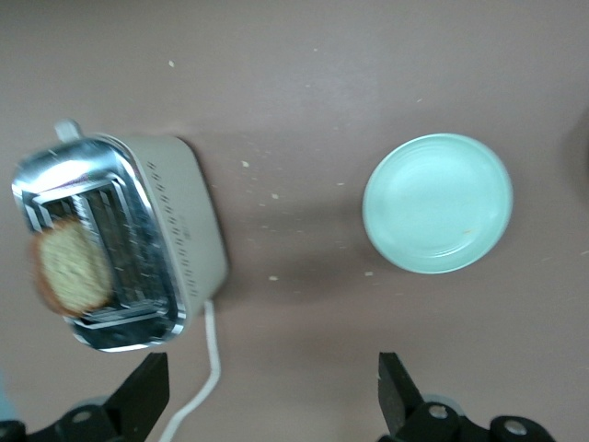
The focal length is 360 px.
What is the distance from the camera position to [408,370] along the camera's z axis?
1.917 ft

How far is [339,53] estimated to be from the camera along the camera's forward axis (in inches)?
18.99

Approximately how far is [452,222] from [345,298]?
0.198 metres

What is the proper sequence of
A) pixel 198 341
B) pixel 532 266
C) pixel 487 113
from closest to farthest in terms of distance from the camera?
pixel 487 113 < pixel 532 266 < pixel 198 341

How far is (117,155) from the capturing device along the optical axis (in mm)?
364

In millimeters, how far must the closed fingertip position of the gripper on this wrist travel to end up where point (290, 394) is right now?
514

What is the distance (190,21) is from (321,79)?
200mm

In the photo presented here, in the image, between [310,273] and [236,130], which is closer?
[236,130]

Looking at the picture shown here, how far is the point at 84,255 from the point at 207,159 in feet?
0.725

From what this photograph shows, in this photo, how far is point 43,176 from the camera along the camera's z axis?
1.232 ft

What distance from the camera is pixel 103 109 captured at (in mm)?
537

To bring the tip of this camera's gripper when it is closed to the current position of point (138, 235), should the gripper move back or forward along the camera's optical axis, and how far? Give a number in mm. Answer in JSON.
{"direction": "forward", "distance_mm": 217}

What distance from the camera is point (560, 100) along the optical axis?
464mm

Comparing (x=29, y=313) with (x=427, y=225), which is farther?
(x=29, y=313)

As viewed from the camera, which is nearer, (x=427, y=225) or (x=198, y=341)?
(x=427, y=225)

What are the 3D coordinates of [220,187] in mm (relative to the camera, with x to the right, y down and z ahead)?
(-118, -57, 546)

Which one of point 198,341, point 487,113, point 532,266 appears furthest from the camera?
point 198,341

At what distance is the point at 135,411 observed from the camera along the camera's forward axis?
0.120 meters

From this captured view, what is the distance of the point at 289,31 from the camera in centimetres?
48.3

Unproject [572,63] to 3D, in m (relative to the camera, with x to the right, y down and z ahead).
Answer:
(0.352, -0.207, 0.453)

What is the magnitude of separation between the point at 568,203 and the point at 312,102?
384mm

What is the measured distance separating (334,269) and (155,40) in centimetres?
42.5

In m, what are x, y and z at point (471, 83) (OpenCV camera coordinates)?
(0.232, -0.189, 0.472)

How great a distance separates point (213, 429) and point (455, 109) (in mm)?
677

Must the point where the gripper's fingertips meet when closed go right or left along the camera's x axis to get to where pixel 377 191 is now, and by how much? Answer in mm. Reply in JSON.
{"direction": "right", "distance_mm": 125}

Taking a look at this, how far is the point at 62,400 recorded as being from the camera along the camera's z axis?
0.685 meters

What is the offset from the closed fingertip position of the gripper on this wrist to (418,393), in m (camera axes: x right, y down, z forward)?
(0.050, -0.007, -0.049)
